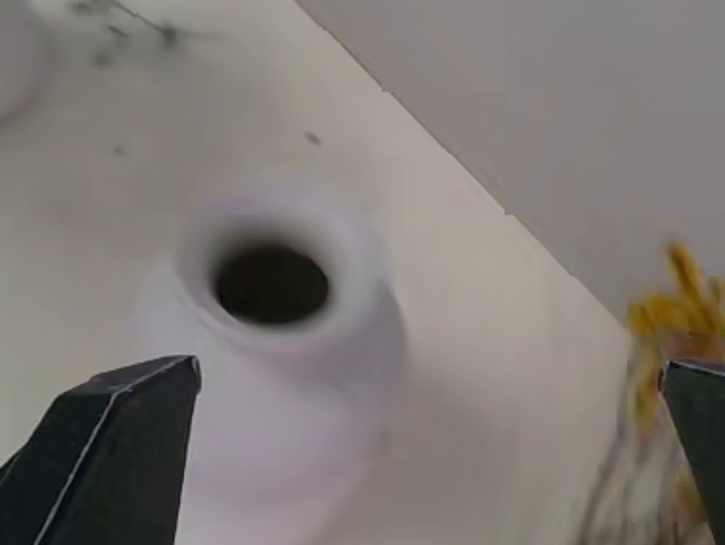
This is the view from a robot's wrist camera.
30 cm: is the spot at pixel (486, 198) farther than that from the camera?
yes
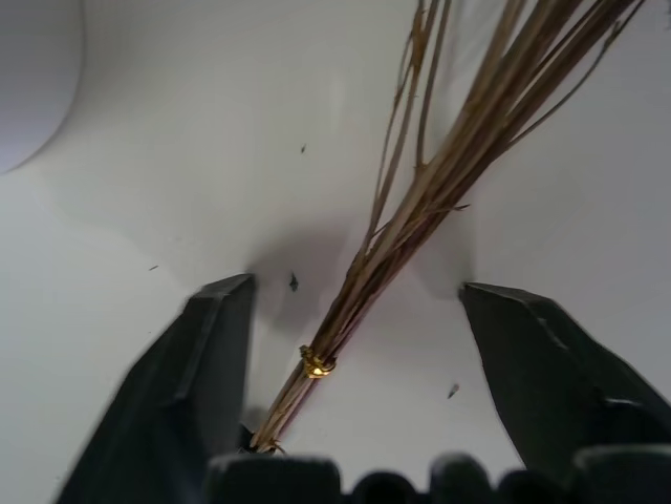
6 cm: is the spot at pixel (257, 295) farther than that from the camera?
yes
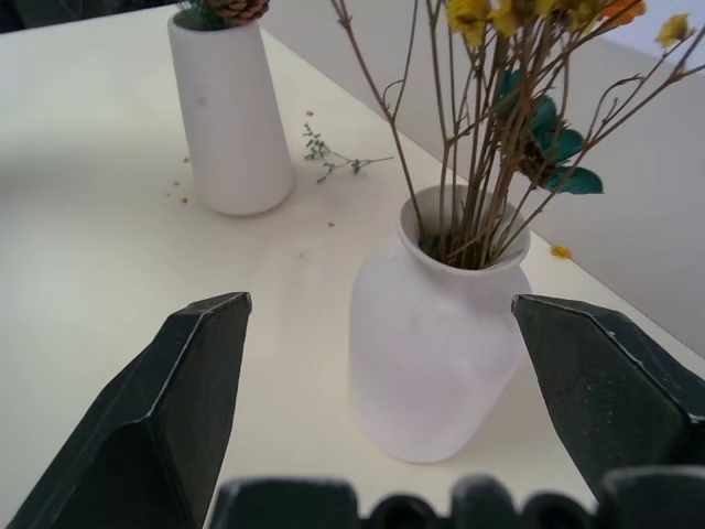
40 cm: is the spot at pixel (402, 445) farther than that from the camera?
no
